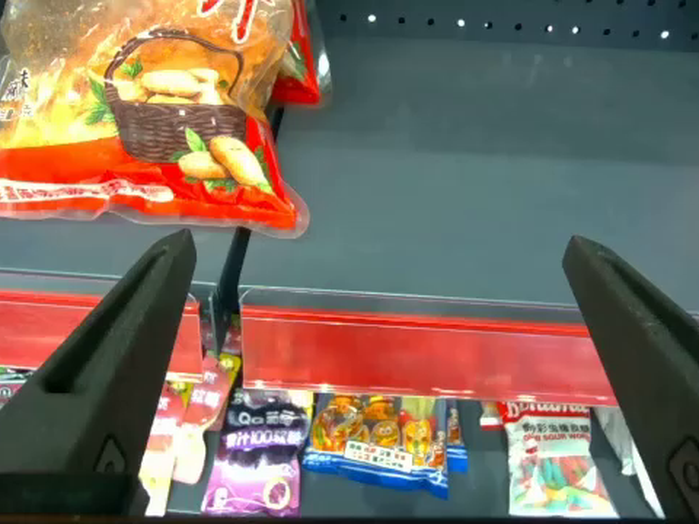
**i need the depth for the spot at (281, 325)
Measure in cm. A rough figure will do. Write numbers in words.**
Twenty-one centimetres.

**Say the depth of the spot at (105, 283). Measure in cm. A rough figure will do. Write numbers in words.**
Twenty-one centimetres.

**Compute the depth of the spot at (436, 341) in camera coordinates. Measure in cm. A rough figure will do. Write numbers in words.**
Twenty-one centimetres.

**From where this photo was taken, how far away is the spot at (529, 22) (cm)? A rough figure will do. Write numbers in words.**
Forty centimetres.

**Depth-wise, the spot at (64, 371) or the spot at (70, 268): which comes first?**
The spot at (64, 371).

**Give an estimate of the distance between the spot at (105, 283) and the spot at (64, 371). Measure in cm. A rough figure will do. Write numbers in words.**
Fourteen centimetres.

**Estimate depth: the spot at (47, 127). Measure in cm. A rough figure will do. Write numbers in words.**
Twenty-three centimetres.

